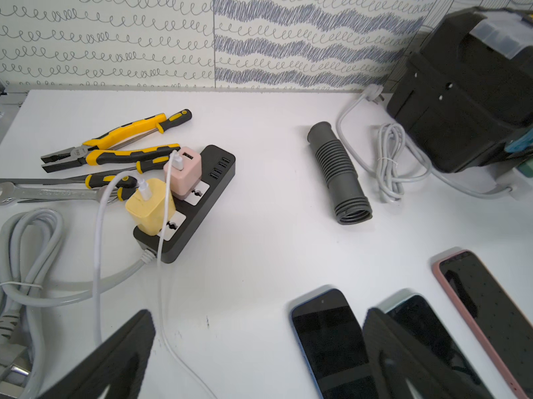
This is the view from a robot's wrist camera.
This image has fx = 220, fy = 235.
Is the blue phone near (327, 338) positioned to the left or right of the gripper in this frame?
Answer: Right, judging by the image.
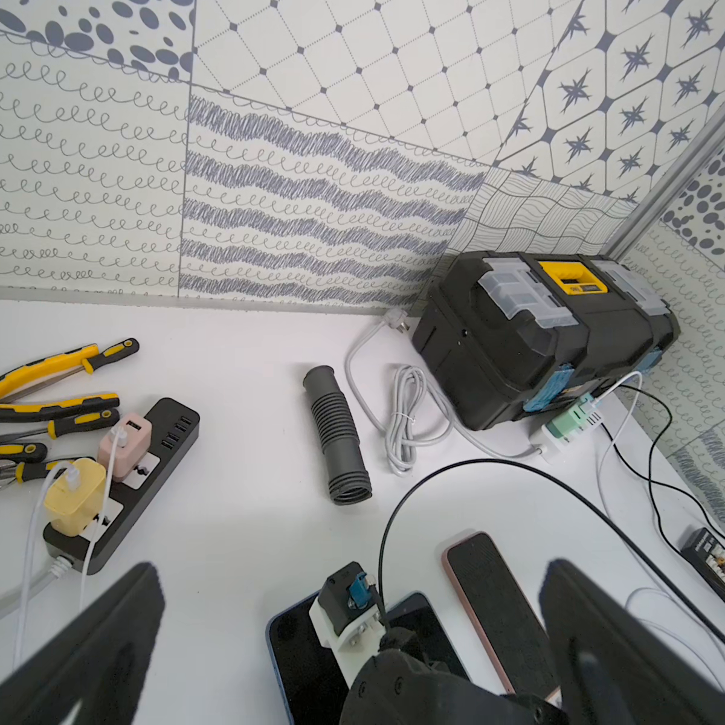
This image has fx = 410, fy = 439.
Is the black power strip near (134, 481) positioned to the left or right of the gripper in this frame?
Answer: Left, judging by the image.
